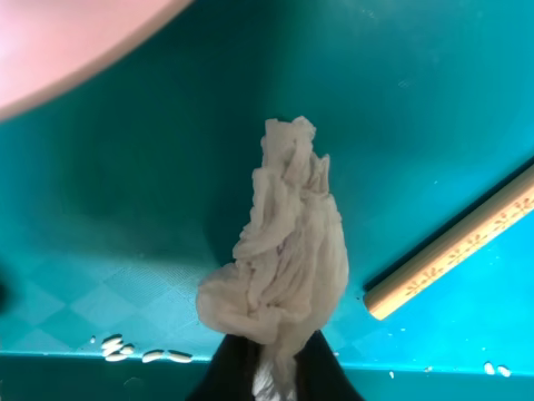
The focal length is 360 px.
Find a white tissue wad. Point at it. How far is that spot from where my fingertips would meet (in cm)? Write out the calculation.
Where the fingertips would meet: at (271, 329), depth ≈ 9.5 cm
White tissue wad: at (267, 296), depth ≈ 8.0 cm
Forward = object depth − fingertip depth = 8.0 − 9.5 = -1.5 cm
Right of the fingertips ≈ -0.1 cm
Down from the fingertips ≈ -1.3 cm
Distance = √(forward² + right² + down²) = √((-1.5)² + (-0.1)² + (-1.3)²) = 2.0 cm
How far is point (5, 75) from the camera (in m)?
0.063
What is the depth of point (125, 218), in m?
0.082
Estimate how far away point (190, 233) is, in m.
0.085
